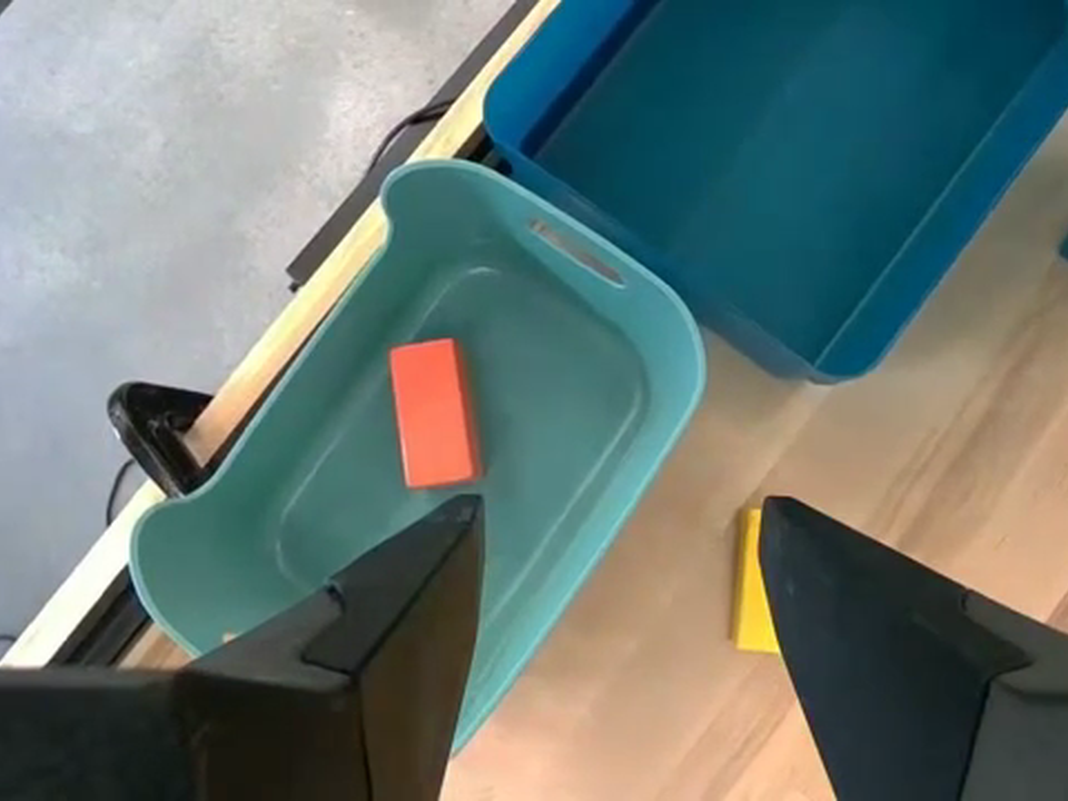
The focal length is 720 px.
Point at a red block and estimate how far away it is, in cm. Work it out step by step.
Location: (430, 412)
Edge pixels: (424, 343), (445, 483)
Span in pixels = √((445 − 424)² + (483 − 343)²) = 142 px
Real span ≈ 6.0 cm
Depth = focal length × real span ÷ span in pixels = 720 × 6.0 ÷ 142 = 30.4 cm
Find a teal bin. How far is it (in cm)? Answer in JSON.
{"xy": [619, 423], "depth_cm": 32.7}
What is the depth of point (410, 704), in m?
0.072
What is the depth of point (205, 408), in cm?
34.4
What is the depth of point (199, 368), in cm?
122.1
